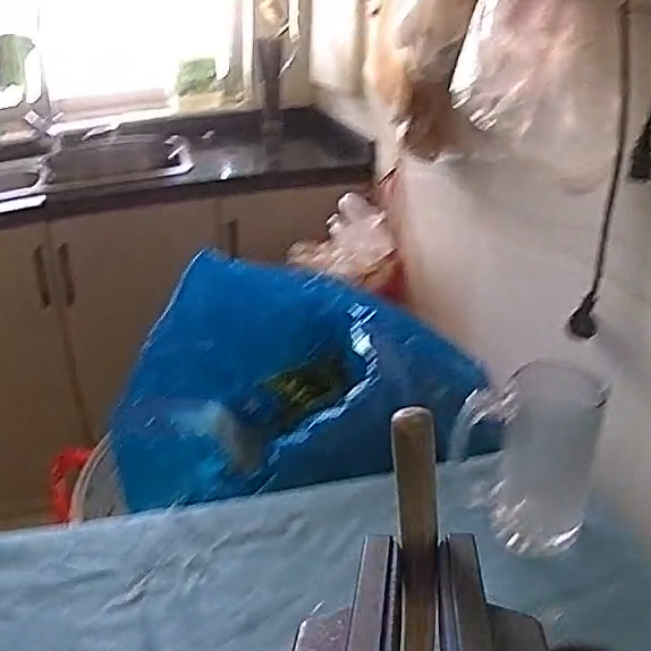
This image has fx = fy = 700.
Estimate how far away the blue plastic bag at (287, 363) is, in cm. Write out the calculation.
Physical size ~ 39.8 cm
Endpoints: (127, 388), (446, 340)
Size in pixels = sqrt((446 - 127)**2 + (388 - 340)**2) = 323 px
Distance = focal length * physical size / size in pixels = 700 * 39.8 / 323 = 86.3 cm
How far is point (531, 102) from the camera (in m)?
0.686
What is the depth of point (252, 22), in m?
1.680
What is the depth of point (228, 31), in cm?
174.9
